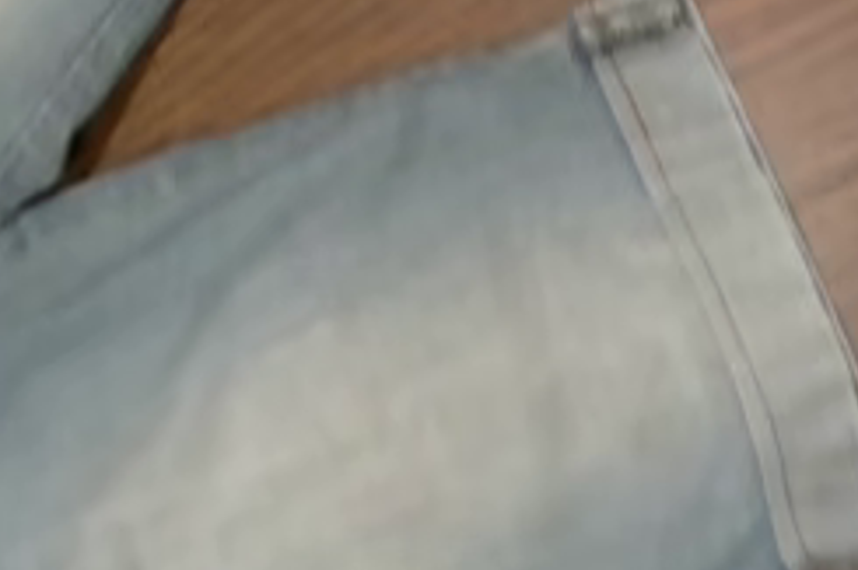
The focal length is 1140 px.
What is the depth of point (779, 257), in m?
0.342
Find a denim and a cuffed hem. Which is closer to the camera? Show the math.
Denim: pixel (246, 470), depth ≈ 41.1 cm
Cuffed hem: pixel (845, 515), depth ≈ 32.7 cm
Comparison: 32.7 < 41.1
Closer: cuffed hem
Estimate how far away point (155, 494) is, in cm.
42.6
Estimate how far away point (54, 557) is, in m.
0.441
